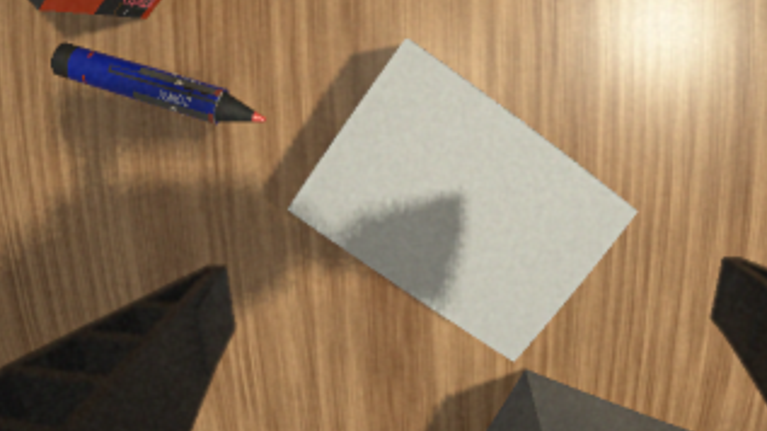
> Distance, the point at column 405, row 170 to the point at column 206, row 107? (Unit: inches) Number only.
4
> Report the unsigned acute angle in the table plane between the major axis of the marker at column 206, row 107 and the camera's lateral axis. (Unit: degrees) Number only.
16
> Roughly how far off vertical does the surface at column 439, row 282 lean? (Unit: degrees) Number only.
90
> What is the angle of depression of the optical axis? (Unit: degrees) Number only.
74
